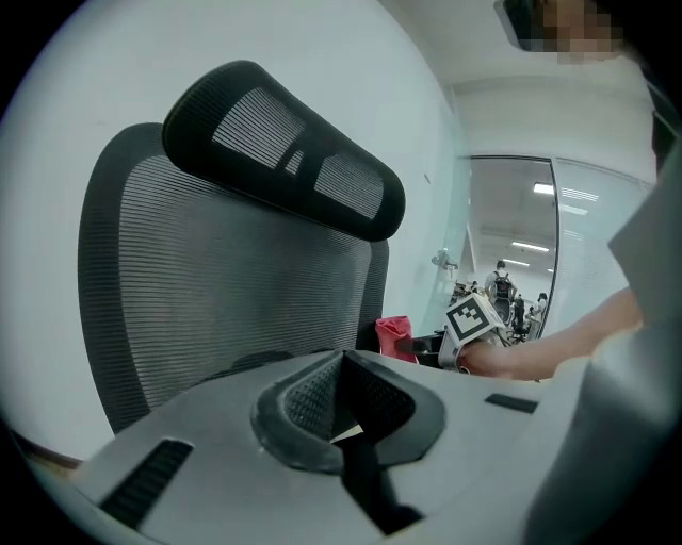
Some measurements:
Query: Along the viewing direction, how far away is the spot at pixel x=238, y=396?
(1) 2.6 cm
(2) 5.1 cm
(3) 1.3 cm
Result: (2)
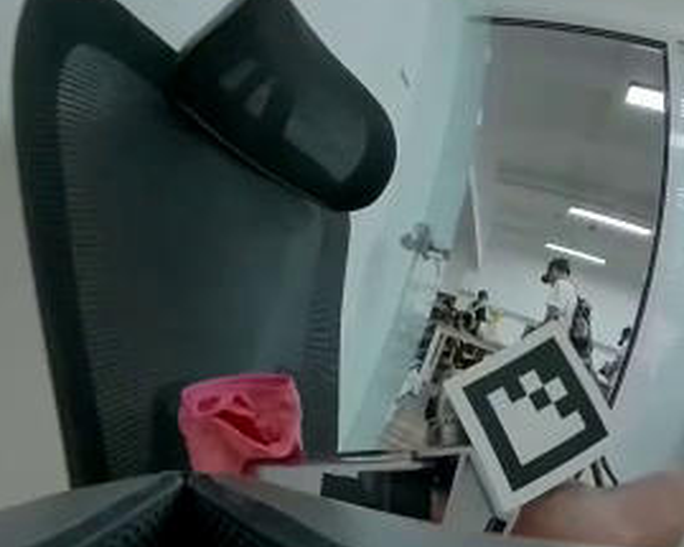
Query: Along the viewing direction, how far away is the spot at pixel x=464, y=103?
(1) 73.2 cm
(2) 33.6 cm
(3) 159.7 cm
Result: (3)
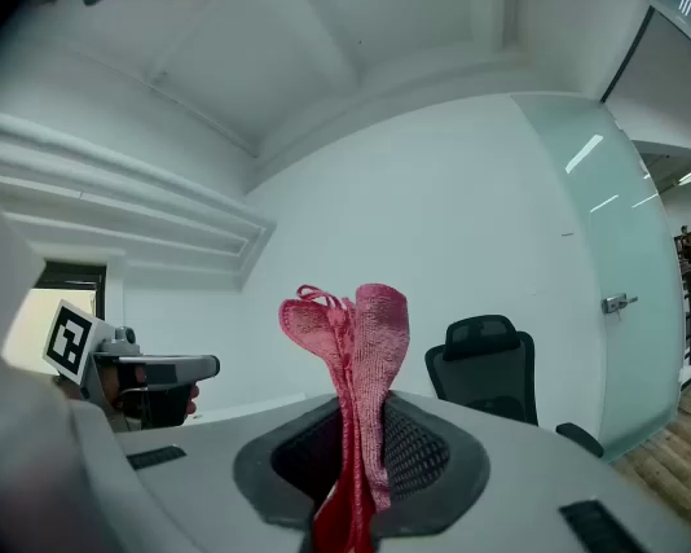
Query: Along the viewing direction, how far away is the spot at pixel x=544, y=249?
(1) 47.7 cm
(2) 72.4 cm
(3) 109.9 cm
(4) 31.4 cm
Result: (2)
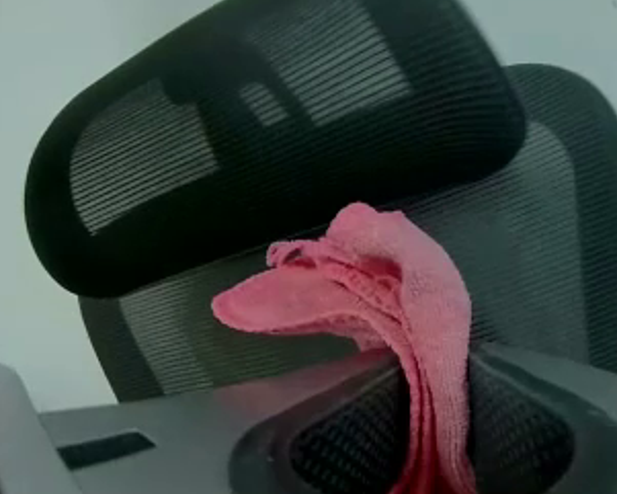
Query: Along the viewing direction, how far away is the spot at pixel x=488, y=443?
(1) 3.7 cm
(2) 16.7 cm
(3) 7.9 cm
(4) 35.4 cm
Result: (3)
